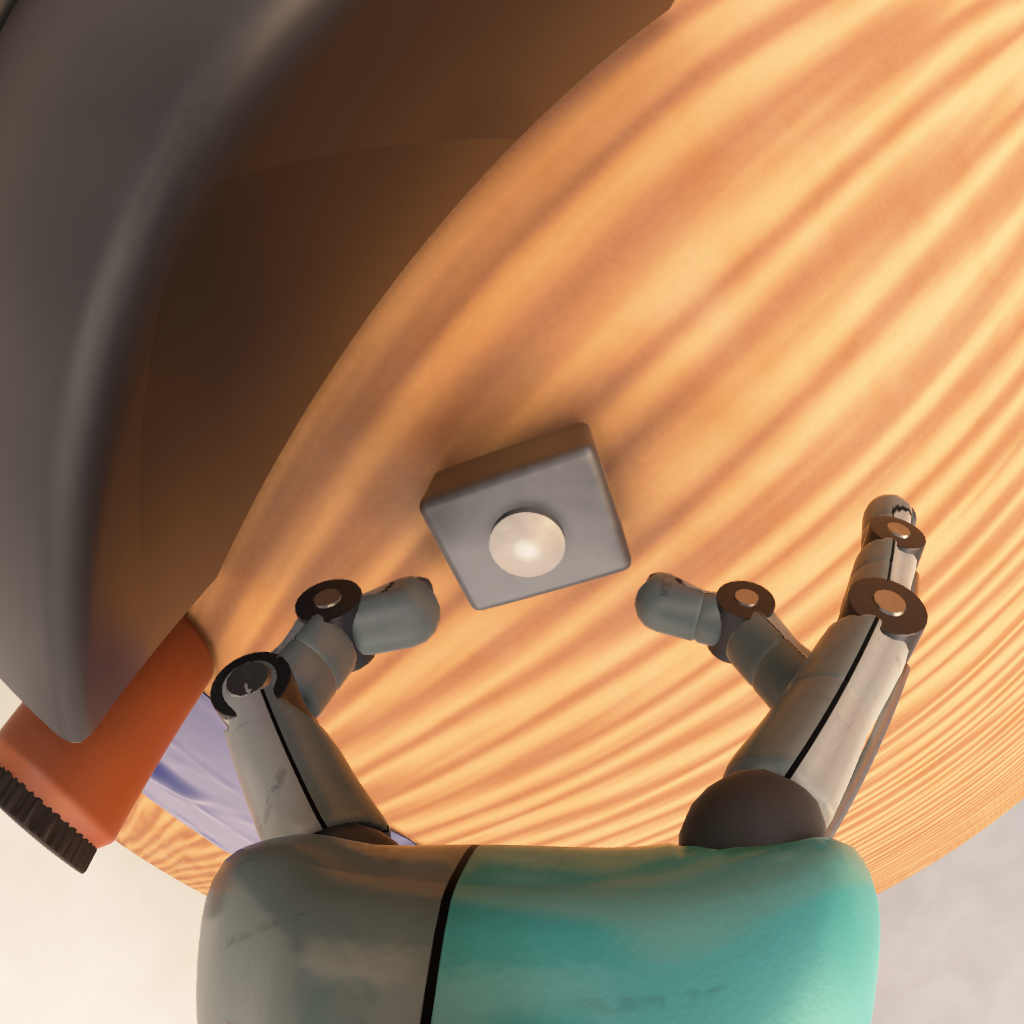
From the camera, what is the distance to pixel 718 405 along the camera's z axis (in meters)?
0.130

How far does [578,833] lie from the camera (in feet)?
0.843

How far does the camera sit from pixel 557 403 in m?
0.134

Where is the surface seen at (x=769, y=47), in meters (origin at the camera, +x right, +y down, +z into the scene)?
(0.075, -0.134, 0.075)

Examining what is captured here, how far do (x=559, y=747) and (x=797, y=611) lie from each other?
0.125 m

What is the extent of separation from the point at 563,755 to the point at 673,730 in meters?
0.055

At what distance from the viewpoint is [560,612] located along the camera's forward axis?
0.553 ft

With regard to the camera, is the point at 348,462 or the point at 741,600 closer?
the point at 741,600

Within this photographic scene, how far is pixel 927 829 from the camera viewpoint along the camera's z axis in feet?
1.021

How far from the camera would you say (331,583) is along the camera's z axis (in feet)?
0.350

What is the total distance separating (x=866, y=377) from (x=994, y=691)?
0.960ft

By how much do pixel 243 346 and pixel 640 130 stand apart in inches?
4.42

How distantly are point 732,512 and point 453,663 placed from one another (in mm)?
121

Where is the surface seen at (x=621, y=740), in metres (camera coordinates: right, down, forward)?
(0.052, 0.109, 0.204)

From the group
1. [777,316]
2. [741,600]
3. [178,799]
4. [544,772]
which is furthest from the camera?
[178,799]

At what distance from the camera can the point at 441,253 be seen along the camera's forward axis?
11.5 cm

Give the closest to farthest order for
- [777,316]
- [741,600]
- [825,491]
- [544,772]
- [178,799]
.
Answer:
[741,600] → [777,316] → [825,491] → [544,772] → [178,799]

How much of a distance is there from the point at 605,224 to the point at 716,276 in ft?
0.111

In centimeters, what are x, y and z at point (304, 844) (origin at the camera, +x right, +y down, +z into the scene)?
(-2.1, 3.4, 3.7)

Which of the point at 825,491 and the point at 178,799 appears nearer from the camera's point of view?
the point at 825,491

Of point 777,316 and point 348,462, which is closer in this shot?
point 777,316

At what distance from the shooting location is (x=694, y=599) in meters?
0.096

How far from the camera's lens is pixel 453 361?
0.425 ft
